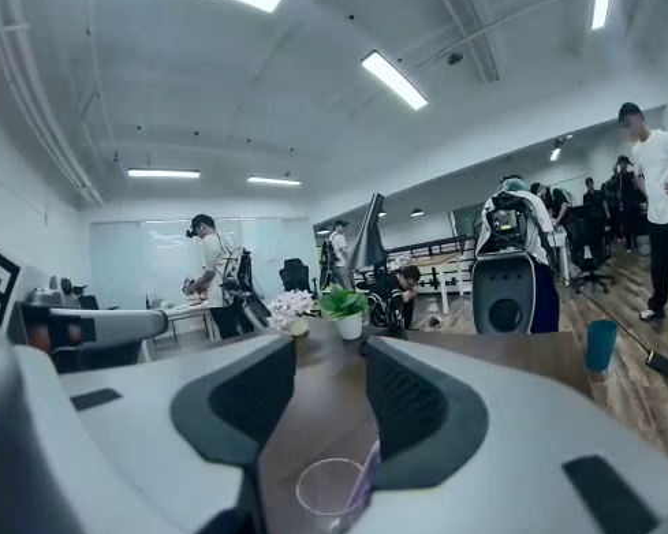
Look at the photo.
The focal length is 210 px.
farther of the surface at column 191, row 246 and the surface at column 295, row 298 ... surface at column 191, row 246
measured depth of the surface at column 280, row 97 (centimetres) ... 256
3D dist the surface at column 474, row 77 to the surface at column 185, row 160 (centimetres) ... 569
estimated depth of the surface at column 309, row 78 (centimetres) ... 226
larger camera distance the surface at column 474, row 77 or the surface at column 339, row 176 ... surface at column 339, row 176
the surface at column 185, row 160 camera depth (centimetres) ... 344
